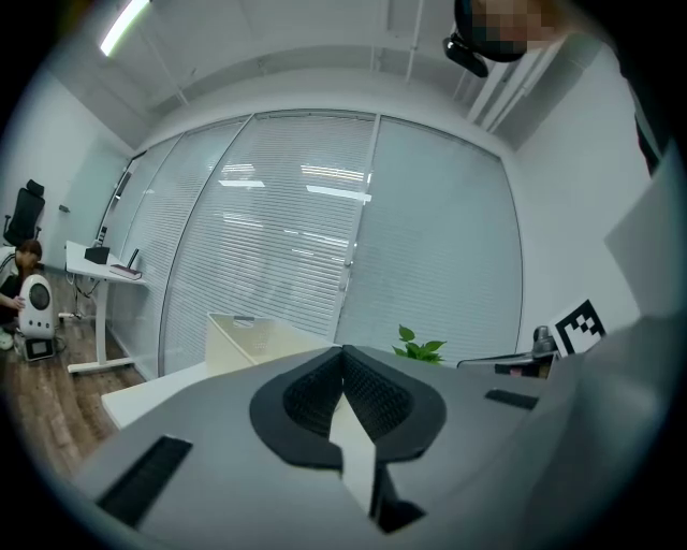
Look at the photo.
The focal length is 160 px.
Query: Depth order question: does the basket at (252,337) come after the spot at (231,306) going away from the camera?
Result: no
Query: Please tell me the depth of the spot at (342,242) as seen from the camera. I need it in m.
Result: 0.756
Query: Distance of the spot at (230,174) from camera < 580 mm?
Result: no
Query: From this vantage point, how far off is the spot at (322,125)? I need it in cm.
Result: 94.1
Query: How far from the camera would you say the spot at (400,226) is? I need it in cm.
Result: 77.1
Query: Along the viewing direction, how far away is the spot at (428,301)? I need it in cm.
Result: 70.2
